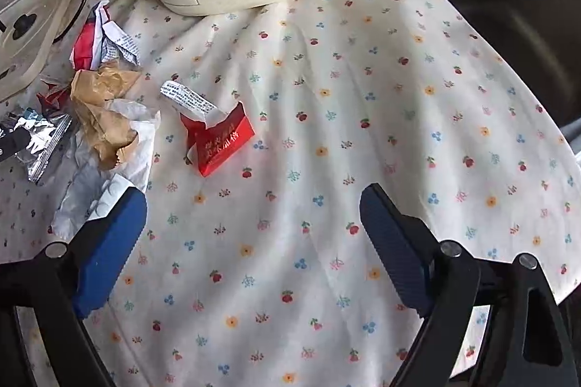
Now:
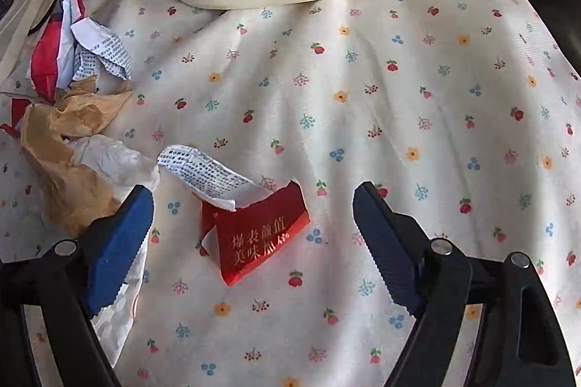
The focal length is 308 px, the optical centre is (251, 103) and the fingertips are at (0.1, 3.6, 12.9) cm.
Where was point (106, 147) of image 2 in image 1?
[125, 103]
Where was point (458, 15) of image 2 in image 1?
[366, 3]
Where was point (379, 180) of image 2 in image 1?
[301, 110]
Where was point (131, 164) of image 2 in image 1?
[142, 112]
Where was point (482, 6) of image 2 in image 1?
out of view
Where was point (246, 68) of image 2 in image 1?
[217, 51]
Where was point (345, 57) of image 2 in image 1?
[282, 39]
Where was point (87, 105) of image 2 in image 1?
[114, 74]
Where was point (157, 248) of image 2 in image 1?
[157, 165]
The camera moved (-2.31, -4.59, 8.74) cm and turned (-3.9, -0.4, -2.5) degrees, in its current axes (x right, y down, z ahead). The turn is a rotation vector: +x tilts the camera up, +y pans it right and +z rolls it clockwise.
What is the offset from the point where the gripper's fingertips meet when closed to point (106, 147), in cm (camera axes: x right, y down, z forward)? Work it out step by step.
In image 1: (125, 103)
Lens distortion: too large to triangulate
Estimated depth ~ 15.6 cm
Right of the camera ~ -8.1 cm
Down from the camera ~ 2.5 cm
From the fingertips = (right, down, depth) - fingertips = (-8.1, 2.5, 15.6) - (0.1, 3.6, 12.9) = (-8.2, -1.1, 2.7) cm
Between the fingers? no
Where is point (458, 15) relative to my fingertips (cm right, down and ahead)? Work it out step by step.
In image 1: (366, 3)
Lens distortion: too large to triangulate
Estimated depth ~ 16.0 cm
Right of the camera ~ 13.4 cm
Down from the camera ~ -5.7 cm
From the fingertips = (right, down, depth) - fingertips = (13.4, -5.7, 16.0) - (0.1, 3.6, 12.9) = (13.3, -9.3, 3.1) cm
Between the fingers? no
